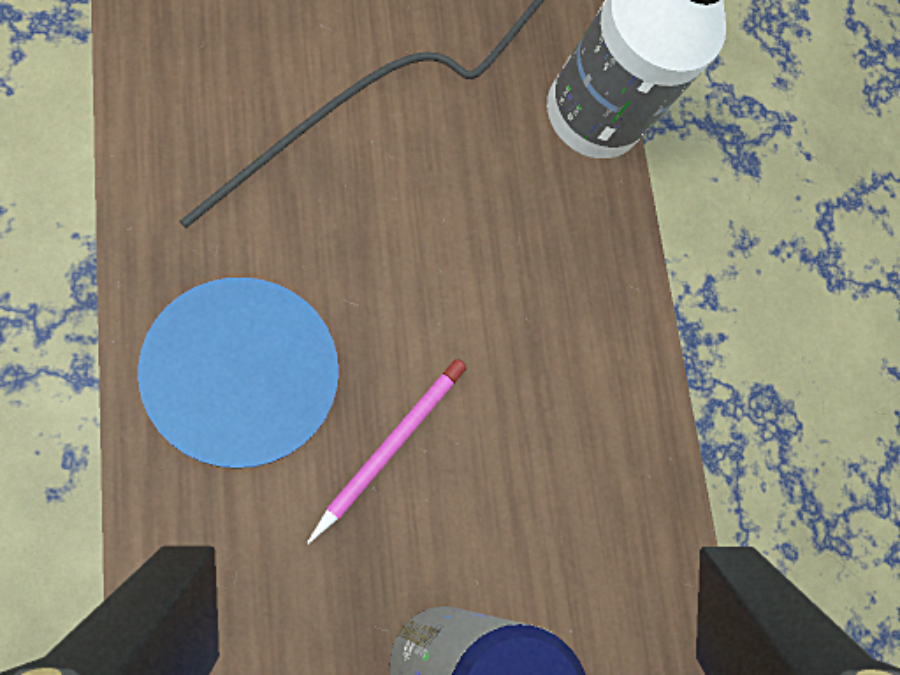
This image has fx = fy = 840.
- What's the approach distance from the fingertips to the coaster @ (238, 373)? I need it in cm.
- approx. 30.0 centimetres
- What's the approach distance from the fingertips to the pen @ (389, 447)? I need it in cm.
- approx. 29.9 centimetres
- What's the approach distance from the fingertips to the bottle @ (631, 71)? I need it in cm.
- approx. 32.4 centimetres
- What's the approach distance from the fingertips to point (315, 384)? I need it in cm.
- approx. 30.7 centimetres
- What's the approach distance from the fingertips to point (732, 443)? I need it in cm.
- approx. 35.3 centimetres
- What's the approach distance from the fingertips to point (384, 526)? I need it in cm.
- approx. 29.2 centimetres
